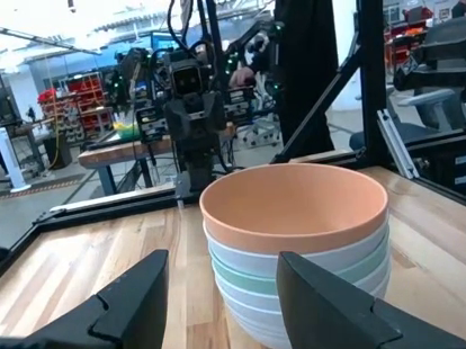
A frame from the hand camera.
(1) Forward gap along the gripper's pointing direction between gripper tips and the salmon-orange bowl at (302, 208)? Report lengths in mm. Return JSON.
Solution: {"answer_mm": 243}
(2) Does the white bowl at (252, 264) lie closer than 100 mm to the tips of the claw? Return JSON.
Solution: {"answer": false}
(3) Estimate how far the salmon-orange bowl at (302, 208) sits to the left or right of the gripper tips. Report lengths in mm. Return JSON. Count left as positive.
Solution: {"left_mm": -94}
